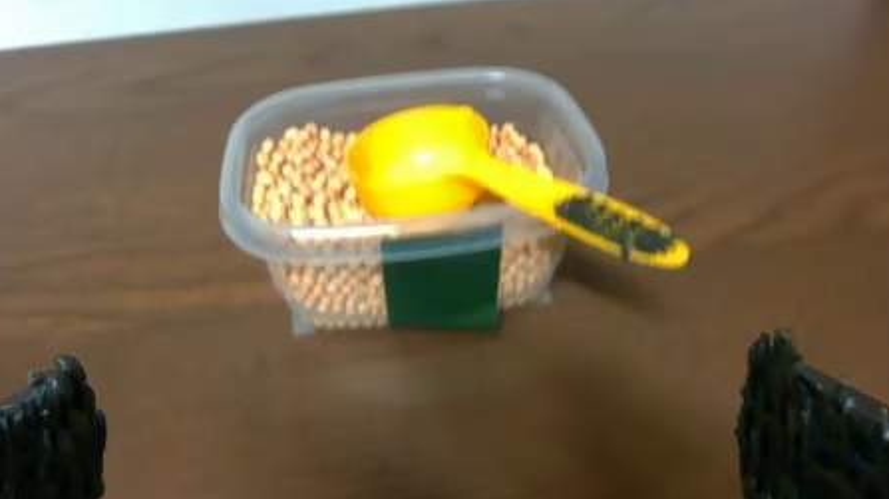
please estimate depth for the yellow scoop near (424, 167)
Use mm. Roughly is fine. Number only.
Answer:
274
Give the lateral move that would center the gripper on the yellow scoop near (424, 167). Use mm. Roughly is fine. Number only. Positive means left.
Answer:
-8
